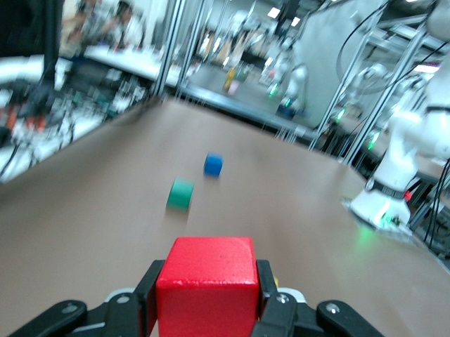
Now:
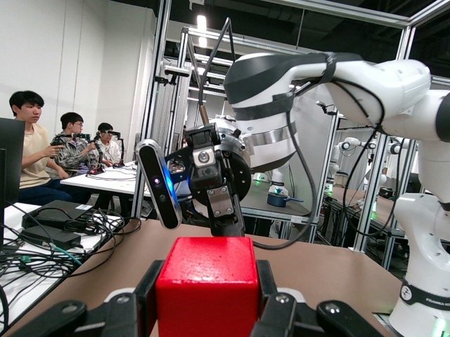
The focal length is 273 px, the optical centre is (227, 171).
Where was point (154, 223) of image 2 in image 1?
[173, 104]
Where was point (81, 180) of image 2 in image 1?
[104, 57]
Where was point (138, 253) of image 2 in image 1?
[161, 121]
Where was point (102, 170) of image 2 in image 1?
[122, 51]
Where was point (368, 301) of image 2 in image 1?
[339, 192]
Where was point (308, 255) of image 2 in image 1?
[302, 156]
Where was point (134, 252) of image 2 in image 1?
[158, 120]
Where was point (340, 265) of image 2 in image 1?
[327, 168]
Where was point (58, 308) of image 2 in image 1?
on the gripper
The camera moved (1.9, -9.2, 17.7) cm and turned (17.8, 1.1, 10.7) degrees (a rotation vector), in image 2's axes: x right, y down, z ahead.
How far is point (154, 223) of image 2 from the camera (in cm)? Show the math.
Same point in image 1: (173, 104)
Lens distortion: small
Without the rotation = (173, 104) rotated by (-17.8, -1.1, -10.7) degrees = (165, 201)
Shift in y = 201 - 223 = -22 px
Pixels from centre = 201 - 171 = 30 px
Depth = (focal length * move down - pixels from centre * move ahead) / shift = (273 * (-9.2) - 30 * 17.7) / (-22) = (-2511.6 - 531) / (-22) = -3042.6 / (-22) = 138.3 cm
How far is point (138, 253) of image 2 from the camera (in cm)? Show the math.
Same point in image 1: (161, 121)
Lens distortion: small
Without the rotation = (161, 121) rotated by (-17.8, -1.1, -10.7) degrees = (155, 220)
Shift in y = 220 - 253 = -33 px
Pixels from centre = 220 - 171 = 49 px
Depth = (focal length * move down - pixels from centre * move ahead) / shift = (273 * (-9.2) - 49 * 17.7) / (-33) = (-2511.6 - 867.3) / (-33) = -3378.9 / (-33) = 102.4 cm
